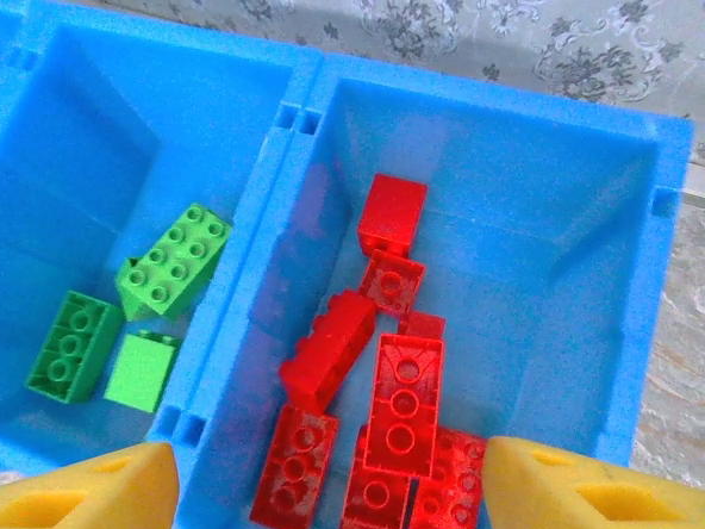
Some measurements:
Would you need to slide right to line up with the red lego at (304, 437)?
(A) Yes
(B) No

B

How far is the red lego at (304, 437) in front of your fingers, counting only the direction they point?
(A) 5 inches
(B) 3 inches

A

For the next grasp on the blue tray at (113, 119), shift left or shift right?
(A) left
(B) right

A

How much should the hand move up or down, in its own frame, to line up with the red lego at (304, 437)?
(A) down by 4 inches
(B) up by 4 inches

A

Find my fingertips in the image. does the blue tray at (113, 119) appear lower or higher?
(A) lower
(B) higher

B

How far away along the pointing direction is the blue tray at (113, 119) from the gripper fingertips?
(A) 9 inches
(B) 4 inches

A

